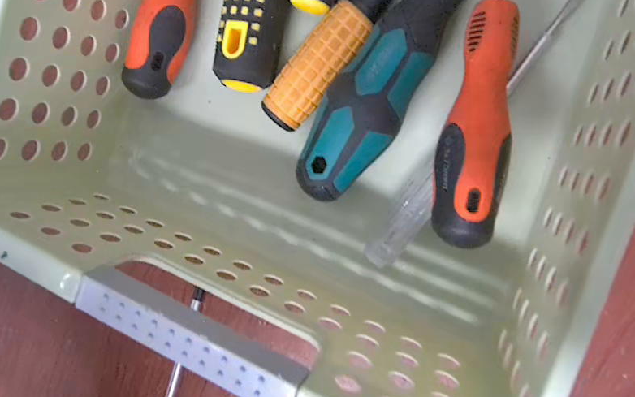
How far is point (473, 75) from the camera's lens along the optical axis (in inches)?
7.81

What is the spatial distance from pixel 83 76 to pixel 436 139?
0.497 feet

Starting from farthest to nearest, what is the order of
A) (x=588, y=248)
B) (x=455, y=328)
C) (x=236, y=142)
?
1. (x=236, y=142)
2. (x=455, y=328)
3. (x=588, y=248)

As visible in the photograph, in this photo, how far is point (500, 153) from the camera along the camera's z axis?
7.61 inches

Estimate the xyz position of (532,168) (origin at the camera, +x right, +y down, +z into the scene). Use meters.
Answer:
(0.085, -0.012, 0.218)

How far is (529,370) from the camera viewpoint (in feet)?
0.548

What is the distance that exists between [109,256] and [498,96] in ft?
0.489

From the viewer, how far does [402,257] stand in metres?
0.234

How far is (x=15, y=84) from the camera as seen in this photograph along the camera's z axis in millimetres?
199

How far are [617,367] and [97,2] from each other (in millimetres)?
247

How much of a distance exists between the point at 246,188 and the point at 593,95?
0.146m

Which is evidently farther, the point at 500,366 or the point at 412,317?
the point at 412,317

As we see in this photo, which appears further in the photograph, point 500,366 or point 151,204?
point 151,204

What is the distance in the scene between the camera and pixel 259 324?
0.252 meters

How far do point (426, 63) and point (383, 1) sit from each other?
0.033 m

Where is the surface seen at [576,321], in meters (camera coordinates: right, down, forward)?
(0.065, 0.028, 0.143)

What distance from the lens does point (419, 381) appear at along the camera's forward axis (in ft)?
0.611

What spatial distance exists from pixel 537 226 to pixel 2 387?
0.277 meters

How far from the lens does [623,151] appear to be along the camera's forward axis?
0.472 ft

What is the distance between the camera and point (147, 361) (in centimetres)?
27.2

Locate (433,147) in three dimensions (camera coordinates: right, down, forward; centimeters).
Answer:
(4.8, -2.1, 22.7)

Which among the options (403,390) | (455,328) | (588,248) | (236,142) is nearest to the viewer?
(588,248)
